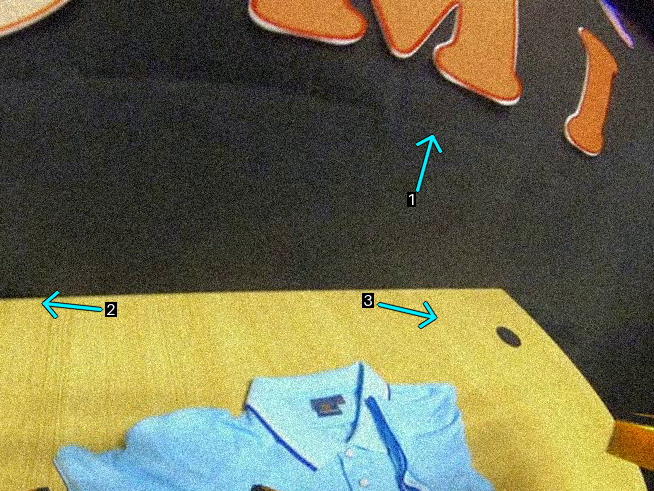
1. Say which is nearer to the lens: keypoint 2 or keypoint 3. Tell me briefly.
Keypoint 2.
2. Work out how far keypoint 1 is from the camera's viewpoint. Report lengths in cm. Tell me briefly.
Around 48.8 cm.
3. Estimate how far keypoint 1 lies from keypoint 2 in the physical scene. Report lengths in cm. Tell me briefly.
Close to 53.6 cm.
